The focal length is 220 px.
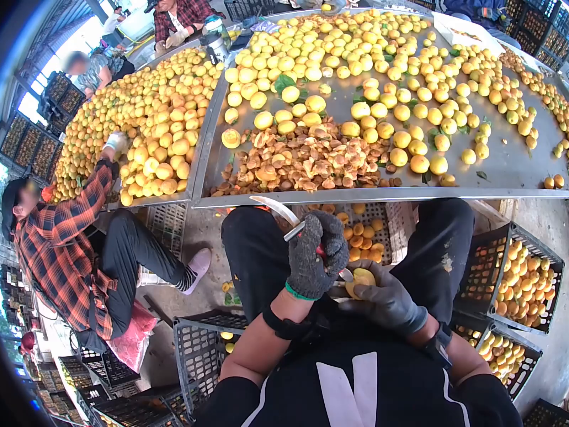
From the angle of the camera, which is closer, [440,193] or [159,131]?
[440,193]

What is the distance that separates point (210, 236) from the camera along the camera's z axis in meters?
0.961

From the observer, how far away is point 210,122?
585 millimetres

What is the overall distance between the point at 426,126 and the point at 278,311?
598 mm

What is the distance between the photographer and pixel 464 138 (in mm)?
448

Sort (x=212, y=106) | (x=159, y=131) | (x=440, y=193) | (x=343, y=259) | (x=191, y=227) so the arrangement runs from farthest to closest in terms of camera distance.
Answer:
(x=191, y=227) > (x=212, y=106) > (x=159, y=131) > (x=440, y=193) > (x=343, y=259)

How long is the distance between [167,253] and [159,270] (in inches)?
2.97

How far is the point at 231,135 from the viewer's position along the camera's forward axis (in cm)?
55.5

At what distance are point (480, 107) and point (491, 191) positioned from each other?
374mm

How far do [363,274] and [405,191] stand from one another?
0.729ft

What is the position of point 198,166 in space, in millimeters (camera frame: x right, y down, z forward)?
(-235, -126, 550)

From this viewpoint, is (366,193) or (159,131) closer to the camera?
(366,193)

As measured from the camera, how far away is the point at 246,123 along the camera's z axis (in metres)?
0.675

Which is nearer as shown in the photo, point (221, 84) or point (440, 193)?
point (440, 193)

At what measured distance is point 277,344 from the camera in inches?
11.97

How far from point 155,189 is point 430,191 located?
0.700m

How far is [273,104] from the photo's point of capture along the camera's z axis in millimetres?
650

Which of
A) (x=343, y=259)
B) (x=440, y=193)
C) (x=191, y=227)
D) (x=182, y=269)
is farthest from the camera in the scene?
(x=191, y=227)

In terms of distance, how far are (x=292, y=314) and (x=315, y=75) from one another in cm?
66.1

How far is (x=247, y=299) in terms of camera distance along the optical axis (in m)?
0.415

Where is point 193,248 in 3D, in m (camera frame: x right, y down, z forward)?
(-0.440, 0.164, 0.973)

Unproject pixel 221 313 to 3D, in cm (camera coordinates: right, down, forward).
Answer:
(-28.5, 43.2, 86.3)

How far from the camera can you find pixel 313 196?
1.458 feet
